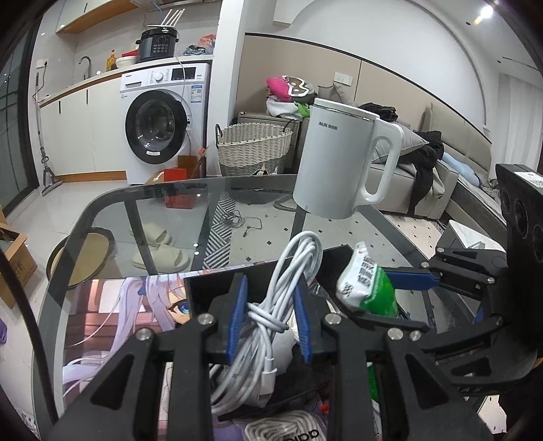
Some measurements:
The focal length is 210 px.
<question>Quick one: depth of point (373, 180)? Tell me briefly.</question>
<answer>About 119.4 cm from the camera.</answer>
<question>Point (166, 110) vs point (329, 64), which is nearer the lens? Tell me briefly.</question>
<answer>Point (166, 110), by the look of it.</answer>
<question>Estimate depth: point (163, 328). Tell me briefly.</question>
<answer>Looks like 18.6 cm.</answer>
